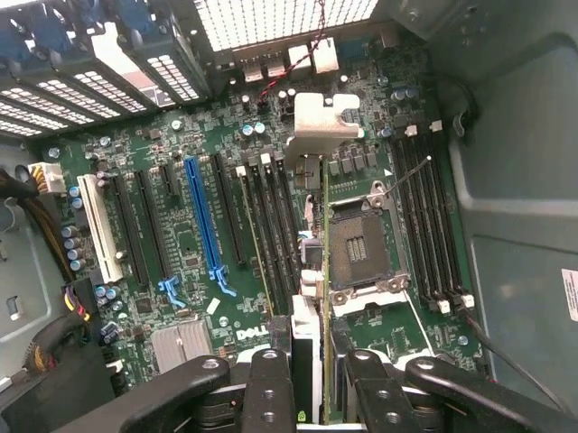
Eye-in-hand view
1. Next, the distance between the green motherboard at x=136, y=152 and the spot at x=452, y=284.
11.1 in
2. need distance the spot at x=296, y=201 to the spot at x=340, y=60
4.6 in
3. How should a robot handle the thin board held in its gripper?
Grip it gently by its edges and keep it from knocking against the parts below.
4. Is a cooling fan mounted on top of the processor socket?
No, nothing is mounted on top of the socket.
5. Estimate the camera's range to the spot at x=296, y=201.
11.4 in
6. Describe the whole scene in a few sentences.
The camera looks down into an open computer case with a green circuit board that has many slots and connectors, one of them bright blue. A black gripper at the bottom holds a thin board with a metal bracket at its far end, edge-on over the case. Bundles of cables run along the left side, and the grey metal wall of the case is on the right.
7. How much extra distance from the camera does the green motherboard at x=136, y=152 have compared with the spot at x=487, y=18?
3.0 in
